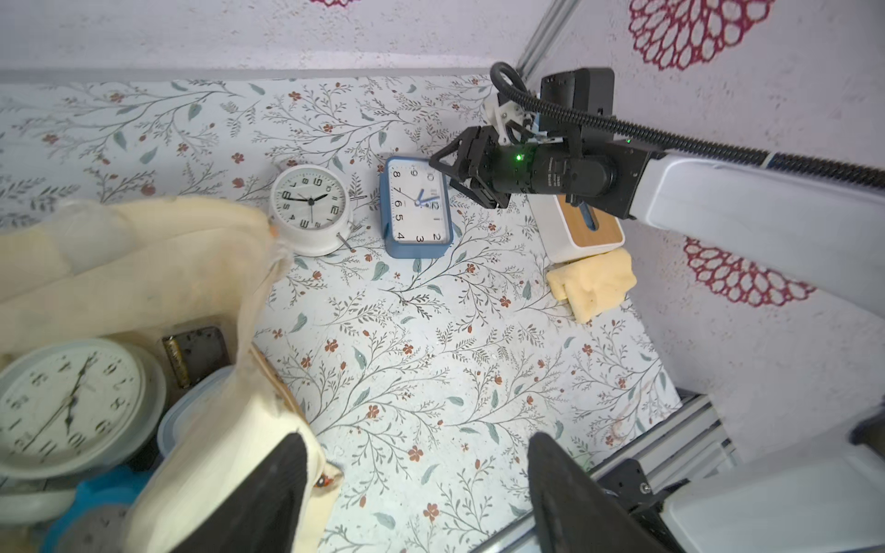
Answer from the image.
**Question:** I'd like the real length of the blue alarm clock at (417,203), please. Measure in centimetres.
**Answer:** about 15.6 centimetres

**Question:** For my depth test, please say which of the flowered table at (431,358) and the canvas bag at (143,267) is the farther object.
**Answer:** the flowered table

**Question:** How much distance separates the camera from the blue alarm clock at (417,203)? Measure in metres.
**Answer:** about 0.468 metres

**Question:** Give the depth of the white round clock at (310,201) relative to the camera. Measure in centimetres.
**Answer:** about 41.0 centimetres

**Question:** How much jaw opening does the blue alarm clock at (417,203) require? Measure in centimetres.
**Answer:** about 10.7 centimetres

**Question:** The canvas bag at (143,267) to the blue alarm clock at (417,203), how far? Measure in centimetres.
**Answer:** about 32.4 centimetres

